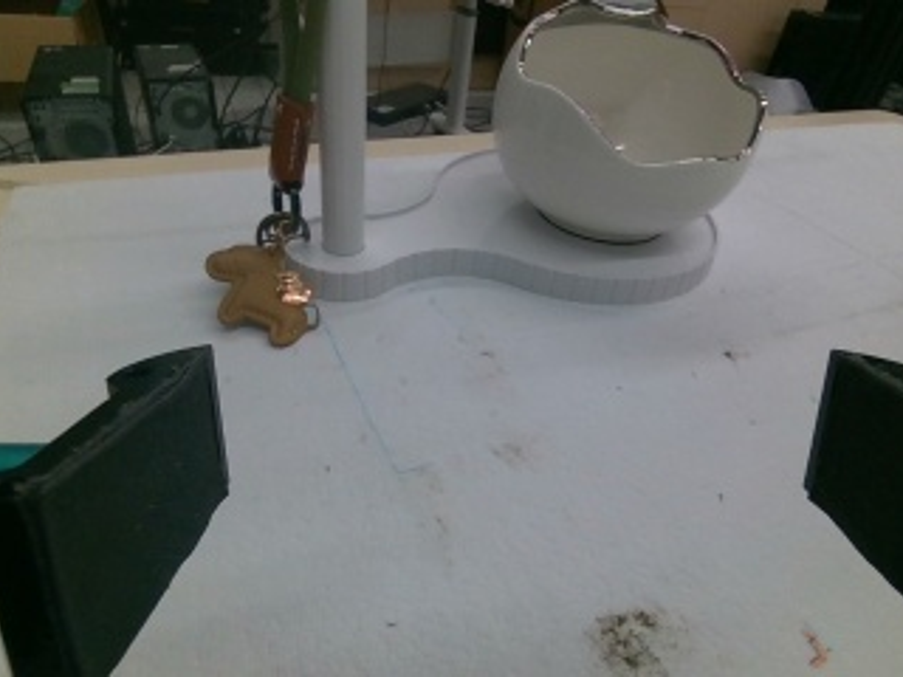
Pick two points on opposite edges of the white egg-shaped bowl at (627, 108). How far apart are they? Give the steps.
True size ≈ 12.4 cm
Opposite edges: (507, 63), (732, 186)
Size in pixels = √((732 - 507)² + (186 - 63)²) = 256 px
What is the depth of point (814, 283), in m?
0.345
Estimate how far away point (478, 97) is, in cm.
258.3
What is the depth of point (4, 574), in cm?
5.6
